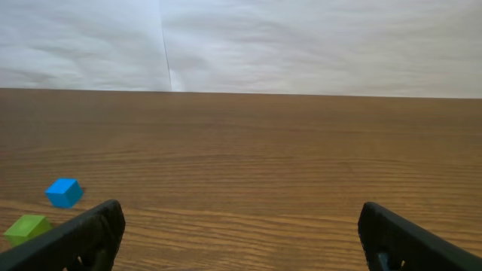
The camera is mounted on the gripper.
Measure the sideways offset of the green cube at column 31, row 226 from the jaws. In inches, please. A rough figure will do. To be in line with the green cube at column 31, row 226, the fingertips should slide 9 in to the left.
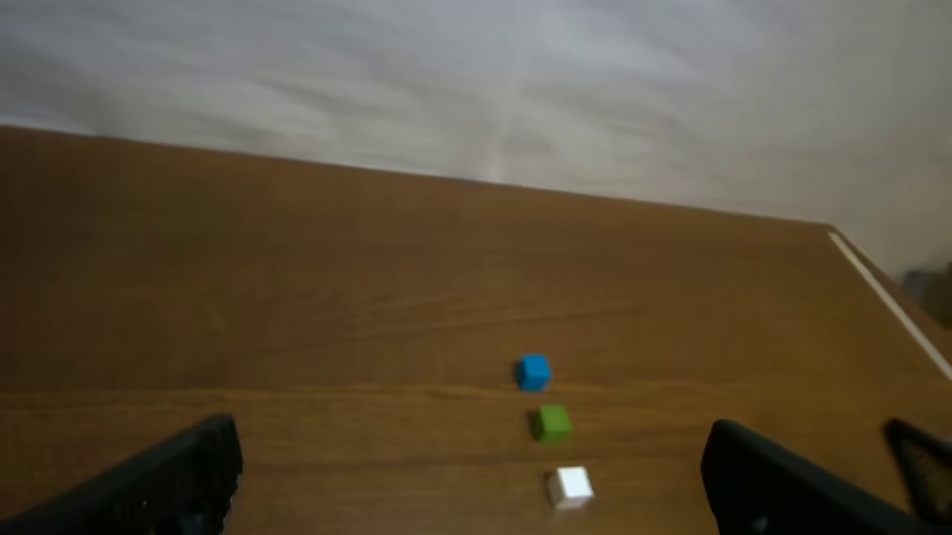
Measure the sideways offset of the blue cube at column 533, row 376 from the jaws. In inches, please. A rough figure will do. To be in line with the blue cube at column 533, row 376, the fingertips should slide 2 in to the right.
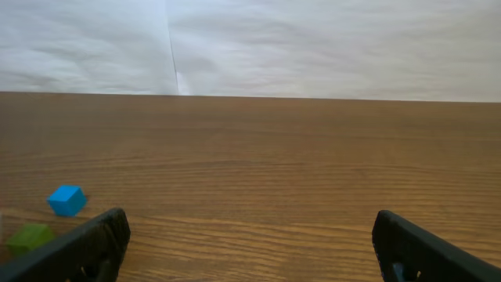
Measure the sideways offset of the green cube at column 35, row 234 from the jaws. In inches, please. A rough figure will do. To be in line with the green cube at column 35, row 234, the fingertips should slide 9 in to the left.
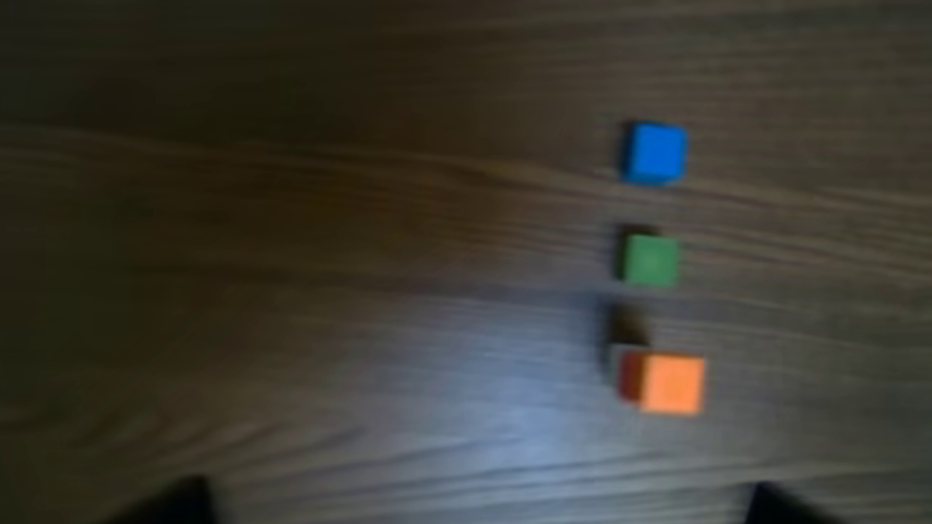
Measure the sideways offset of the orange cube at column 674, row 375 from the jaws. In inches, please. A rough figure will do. To be in line with the orange cube at column 674, row 375, the fingertips should slide 3 in to the right.
